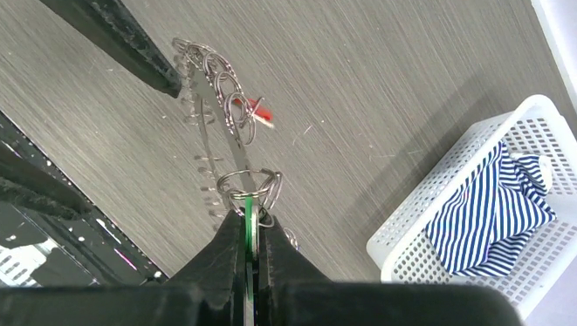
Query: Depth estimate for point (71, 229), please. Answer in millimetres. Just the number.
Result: 418
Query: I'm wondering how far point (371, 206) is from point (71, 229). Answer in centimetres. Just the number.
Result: 40.9
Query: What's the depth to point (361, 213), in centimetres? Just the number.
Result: 57.2
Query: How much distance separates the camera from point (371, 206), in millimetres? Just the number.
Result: 577
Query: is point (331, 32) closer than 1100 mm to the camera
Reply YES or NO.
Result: YES.
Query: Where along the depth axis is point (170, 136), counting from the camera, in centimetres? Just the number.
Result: 45.0
